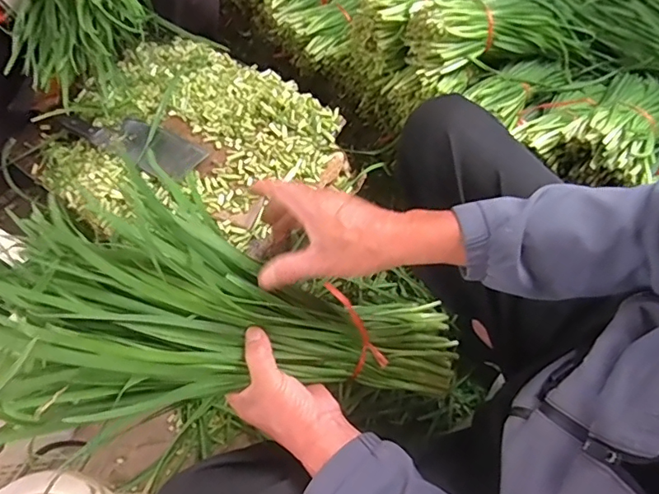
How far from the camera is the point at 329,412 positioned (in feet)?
1.61

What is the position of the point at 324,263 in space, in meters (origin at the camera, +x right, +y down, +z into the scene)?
(-0.004, 0.015, 0.449)

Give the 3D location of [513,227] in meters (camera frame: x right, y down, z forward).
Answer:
(0.156, -0.016, 0.422)

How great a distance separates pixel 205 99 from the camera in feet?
2.76

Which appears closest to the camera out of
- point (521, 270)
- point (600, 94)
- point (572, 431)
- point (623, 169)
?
point (572, 431)

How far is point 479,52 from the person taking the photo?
2.634 feet

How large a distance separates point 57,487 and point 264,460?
23.8cm

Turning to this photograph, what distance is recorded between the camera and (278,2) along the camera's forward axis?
98.5 centimetres

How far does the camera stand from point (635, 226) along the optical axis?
406 mm

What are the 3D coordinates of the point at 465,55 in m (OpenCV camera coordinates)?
(0.216, -0.302, 0.792)

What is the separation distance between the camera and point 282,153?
788 millimetres

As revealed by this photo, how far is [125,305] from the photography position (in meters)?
0.47

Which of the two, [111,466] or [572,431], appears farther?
[111,466]

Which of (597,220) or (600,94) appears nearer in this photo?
(597,220)

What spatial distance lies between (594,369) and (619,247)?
0.10 m

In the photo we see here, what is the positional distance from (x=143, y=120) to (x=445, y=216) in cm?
58.6

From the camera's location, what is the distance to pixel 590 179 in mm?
711

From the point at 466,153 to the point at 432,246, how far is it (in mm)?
162

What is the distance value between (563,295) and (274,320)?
0.27 m

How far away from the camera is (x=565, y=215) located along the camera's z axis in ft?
1.41

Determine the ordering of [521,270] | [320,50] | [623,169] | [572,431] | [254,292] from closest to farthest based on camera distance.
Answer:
[572,431], [521,270], [254,292], [623,169], [320,50]

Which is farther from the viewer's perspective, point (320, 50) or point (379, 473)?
point (320, 50)

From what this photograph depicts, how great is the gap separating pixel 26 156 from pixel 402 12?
0.65m
